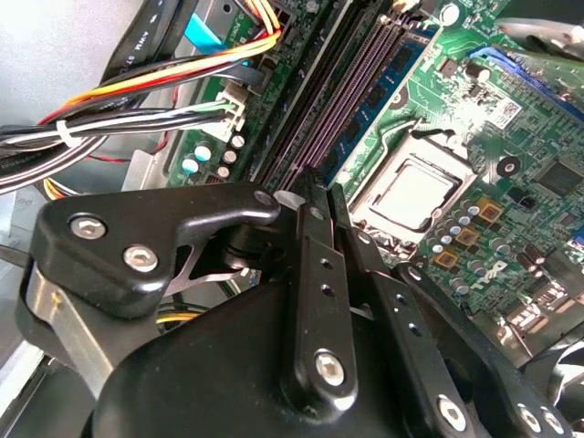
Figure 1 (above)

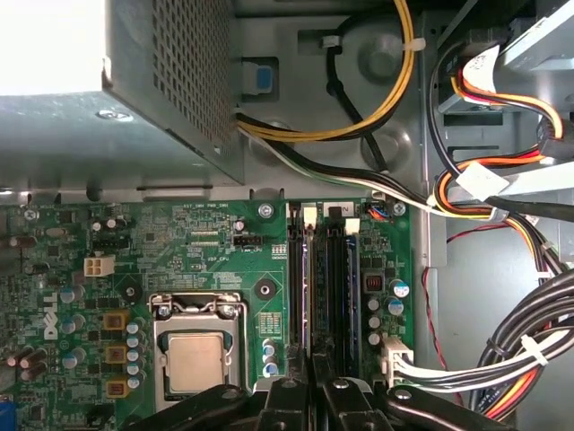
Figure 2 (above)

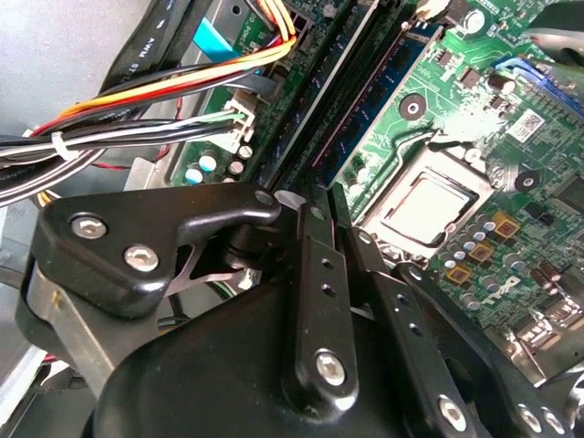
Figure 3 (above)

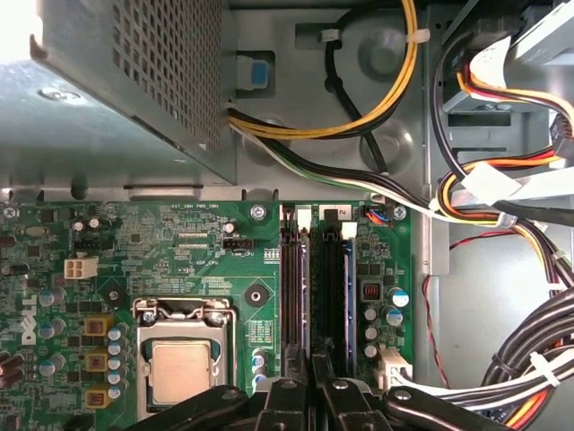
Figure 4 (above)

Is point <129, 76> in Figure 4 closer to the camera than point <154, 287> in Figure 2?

yes

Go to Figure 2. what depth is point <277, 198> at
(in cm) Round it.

approx. 20 cm

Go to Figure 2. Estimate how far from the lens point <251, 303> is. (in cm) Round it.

approx. 20 cm

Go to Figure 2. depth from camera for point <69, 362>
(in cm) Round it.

approx. 19 cm

